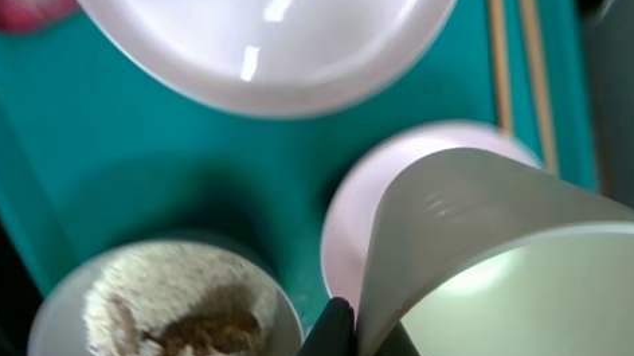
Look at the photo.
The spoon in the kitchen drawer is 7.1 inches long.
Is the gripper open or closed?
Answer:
Mostly closed, by the pale cup's rim
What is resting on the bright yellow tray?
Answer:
The tray is teal rather than yellow, and it holds pale dishes, a container with something white and brown in it, and a pair of thin sticks.
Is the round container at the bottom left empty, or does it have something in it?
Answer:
It has something in it
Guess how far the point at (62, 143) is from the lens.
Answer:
8.9 in
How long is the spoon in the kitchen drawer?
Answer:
The spoon in the kitchen drawer is 7.1 inches long.
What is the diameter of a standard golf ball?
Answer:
A standard golf ball is about 43 millimetres in diameter.
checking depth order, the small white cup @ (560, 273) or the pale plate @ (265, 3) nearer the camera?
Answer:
The small white cup
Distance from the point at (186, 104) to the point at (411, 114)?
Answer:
4.6 in
